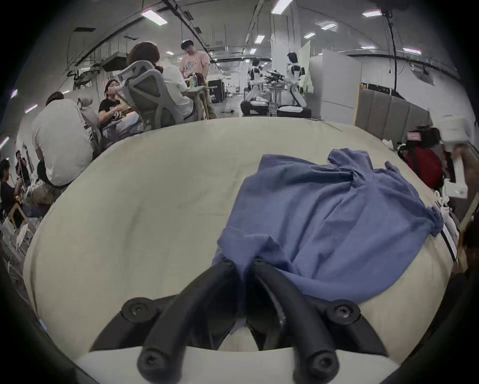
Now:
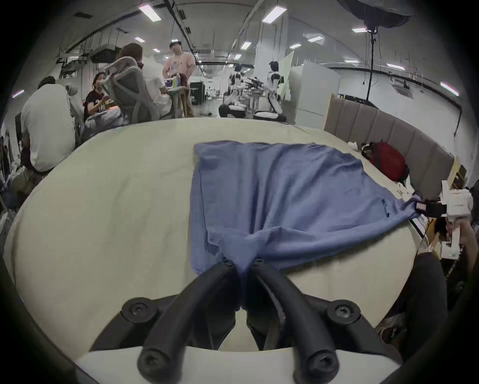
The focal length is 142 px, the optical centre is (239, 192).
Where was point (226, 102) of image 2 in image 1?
[248, 98]
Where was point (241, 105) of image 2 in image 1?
[263, 100]
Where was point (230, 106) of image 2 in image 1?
[251, 102]
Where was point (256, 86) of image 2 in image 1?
[277, 79]
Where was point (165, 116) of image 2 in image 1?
[188, 117]
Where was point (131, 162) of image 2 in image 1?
[145, 183]
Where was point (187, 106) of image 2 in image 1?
[208, 106]
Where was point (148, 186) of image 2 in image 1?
[162, 223]
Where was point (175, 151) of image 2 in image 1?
[195, 167]
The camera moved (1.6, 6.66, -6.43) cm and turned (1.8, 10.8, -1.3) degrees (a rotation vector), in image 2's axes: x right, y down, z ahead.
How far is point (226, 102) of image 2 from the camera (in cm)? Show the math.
In image 1: (248, 98)
Lens distortion: too large to triangulate
Estimated depth ≈ 331.2 cm
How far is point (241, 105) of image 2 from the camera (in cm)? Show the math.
In image 1: (263, 100)
Lens distortion: too large to triangulate
Estimated depth ≈ 357.8 cm
